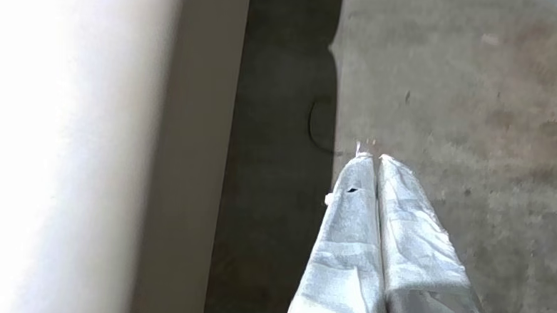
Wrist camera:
Operator: Point (289,112) vs the pale sofa at (17,145): is the first one nearer the camera?
A) Yes B) No
Robot: B)
Operator: Distance of point (345,52) from the lens?
A) 2316 mm B) 725 mm C) 1296 mm D) 4139 mm
Robot: B)
Operator: What's nearer the camera in this picture, point (58,175) or point (515,251)?
A) point (58,175) B) point (515,251)
Robot: A)
Operator: Quick one: depth of point (326,28)?
A) 739 mm B) 377 mm
Robot: A)
Operator: Work out how far point (258,68) is from the camera's viewpoint.
A) 722 mm B) 1380 mm
Robot: A)
Operator: I want to know how far point (180,146) is from the camera.
A) 470 mm B) 286 mm C) 173 mm
Robot: B)
Operator: What's the spatial distance between point (258,68) and the pale sofa at (17,145)?
A) 367 mm B) 259 mm C) 182 mm D) 521 mm
Robot: D)
